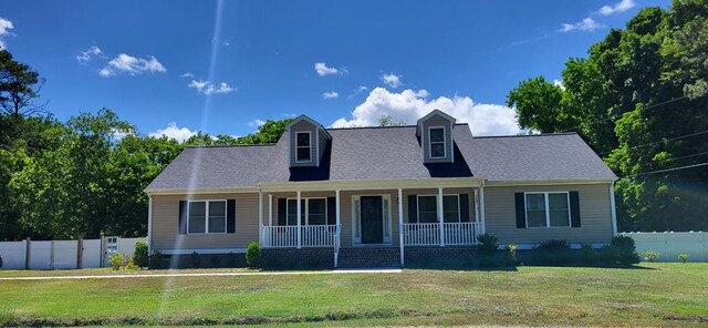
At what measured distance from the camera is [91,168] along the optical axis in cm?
2686

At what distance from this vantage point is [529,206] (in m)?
19.6

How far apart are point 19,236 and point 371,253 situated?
81.5ft

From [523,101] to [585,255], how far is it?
92.1 ft

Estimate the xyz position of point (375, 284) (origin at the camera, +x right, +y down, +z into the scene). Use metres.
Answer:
(0.51, 2.85, 12.59)

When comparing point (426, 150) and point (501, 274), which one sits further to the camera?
point (426, 150)

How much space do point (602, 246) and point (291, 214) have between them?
37.8ft

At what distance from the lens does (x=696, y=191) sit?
27.8 m

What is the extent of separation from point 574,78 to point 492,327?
1381 inches

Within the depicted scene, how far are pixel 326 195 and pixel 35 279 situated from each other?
999 centimetres

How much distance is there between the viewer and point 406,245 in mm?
18422

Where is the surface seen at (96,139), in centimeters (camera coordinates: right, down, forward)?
(-1339, -130, 2756)

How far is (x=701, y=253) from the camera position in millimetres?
21062

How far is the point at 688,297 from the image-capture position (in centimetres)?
1029

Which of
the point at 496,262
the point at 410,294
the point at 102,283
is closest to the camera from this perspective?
the point at 410,294

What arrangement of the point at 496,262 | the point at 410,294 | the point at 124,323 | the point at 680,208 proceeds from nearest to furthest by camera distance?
the point at 124,323 → the point at 410,294 → the point at 496,262 → the point at 680,208

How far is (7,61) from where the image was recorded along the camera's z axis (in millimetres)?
28109

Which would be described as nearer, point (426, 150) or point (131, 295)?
point (131, 295)

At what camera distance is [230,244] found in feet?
66.3

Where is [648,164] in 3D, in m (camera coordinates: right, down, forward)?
(15.91, 0.03, 28.56)

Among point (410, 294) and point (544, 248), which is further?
point (544, 248)

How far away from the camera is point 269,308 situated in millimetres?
9602

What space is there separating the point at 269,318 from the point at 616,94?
29944 millimetres
